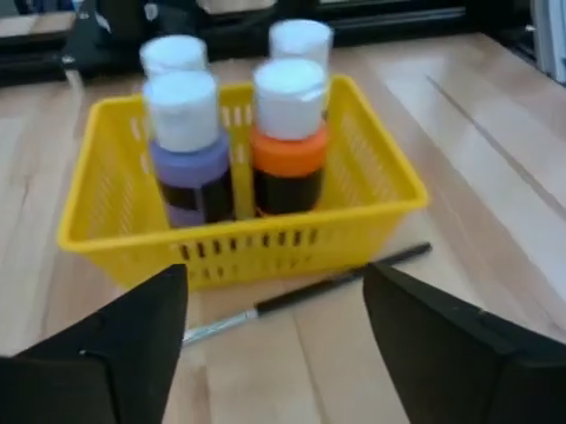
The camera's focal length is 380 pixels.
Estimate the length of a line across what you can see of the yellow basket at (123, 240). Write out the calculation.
Real size ≈ 11.5 cm
Opposite edges: (229, 85), (250, 282)
Size in pixels = √((250 − 229)² + (282 − 85)²) = 198 px
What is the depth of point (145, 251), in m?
0.160
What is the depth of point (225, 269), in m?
0.184
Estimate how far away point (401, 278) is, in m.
0.093
